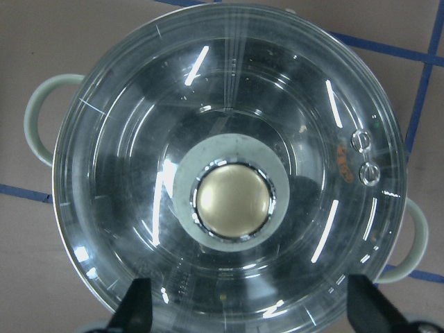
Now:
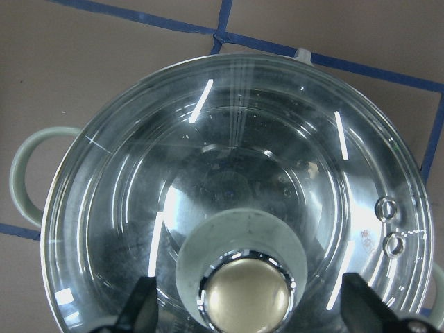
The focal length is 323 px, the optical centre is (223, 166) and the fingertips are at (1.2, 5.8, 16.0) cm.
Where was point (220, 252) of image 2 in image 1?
[211, 161]
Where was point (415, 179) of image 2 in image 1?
[387, 113]
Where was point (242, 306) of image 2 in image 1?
[229, 205]
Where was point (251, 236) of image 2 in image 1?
[238, 155]
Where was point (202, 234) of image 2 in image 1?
[195, 156]
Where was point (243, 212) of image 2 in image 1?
[231, 136]
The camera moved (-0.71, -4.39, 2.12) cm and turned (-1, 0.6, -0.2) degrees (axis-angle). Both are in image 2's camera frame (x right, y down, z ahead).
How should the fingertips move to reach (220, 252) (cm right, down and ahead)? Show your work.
Same point in image 1: (211, 161)
Lens distortion: small
Corrected for the turn = (211, 161) rotated by (1, -0.6, 0.2) degrees = (208, 155)
Disparity in y = 155 - 252 = -97 px
Pixels from centre = 155 - 166 = -11 px
Depth = (focal length * move down - pixels from centre * move ahead) / disparity = (323 * (-4.39) - (-11) * 2.12) / (-97) = (-1417.97 - (-23.32)) / (-97) = -1394.65 / (-97) = 14.4 cm
Right of the camera = (x - centre x) * depth / focal length = (220 - 223) * 14.4 / 323 = -0.1 cm
Down from the camera = (y - centre y) * depth / focal length = (252 - 166) * 14.4 / 323 = 3.8 cm
From the fingertips = (right, down, depth) - fingertips = (-0.1, 3.8, 14.4) - (1.2, 5.8, 16.0) = (-1.3, -2.0, -1.6) cm
Between the fingers? no
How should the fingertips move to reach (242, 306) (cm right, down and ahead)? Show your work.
Same point in image 1: (229, 205)
Lens distortion: small
Corrected for the turn = (229, 205) rotated by (1, -0.6, 0.2) degrees = (225, 199)
Disparity in y = 199 - 306 = -107 px
Pixels from centre = 199 - 166 = 33 px
Depth = (focal length * move down - pixels from centre * move ahead) / disparity = (323 * (-4.39) - 33 * 2.12) / (-107) = (-1417.97 - 69.96) / (-107) = -1487.93 / (-107) = 13.9 cm
Right of the camera = (x - centre x) * depth / focal length = (242 - 223) * 13.9 / 323 = 0.8 cm
Down from the camera = (y - centre y) * depth / focal length = (306 - 166) * 13.9 / 323 = 6.0 cm
From the fingertips = (right, down, depth) - fingertips = (0.8, 6.0, 13.9) - (1.2, 5.8, 16.0) = (-0.4, 0.2, -2.1) cm
Between the fingers? yes
